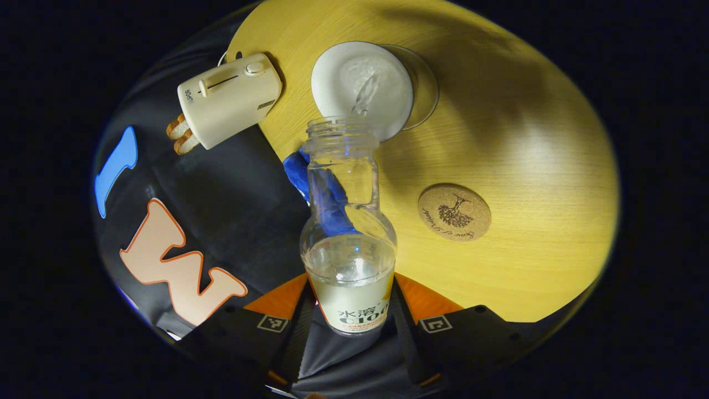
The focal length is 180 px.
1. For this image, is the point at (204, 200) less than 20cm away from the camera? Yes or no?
no
